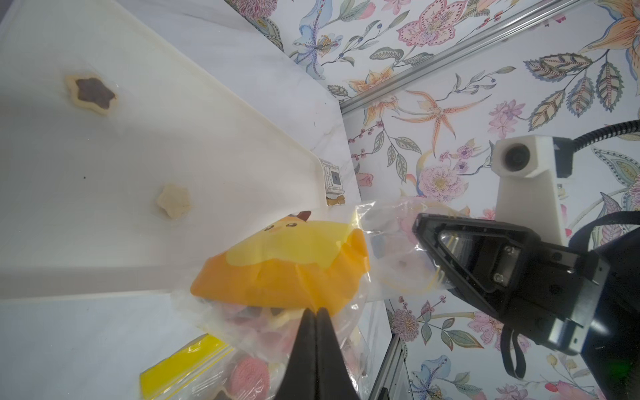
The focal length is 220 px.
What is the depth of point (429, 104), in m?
0.689
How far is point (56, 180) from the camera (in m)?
0.151
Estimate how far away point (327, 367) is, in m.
0.064
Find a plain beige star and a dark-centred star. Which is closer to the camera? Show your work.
Plain beige star: pixel (173, 201), depth ≈ 21.3 cm
Dark-centred star: pixel (92, 92), depth ≈ 17.9 cm
Depths: 17.9 < 21.3
Closer to the camera: dark-centred star
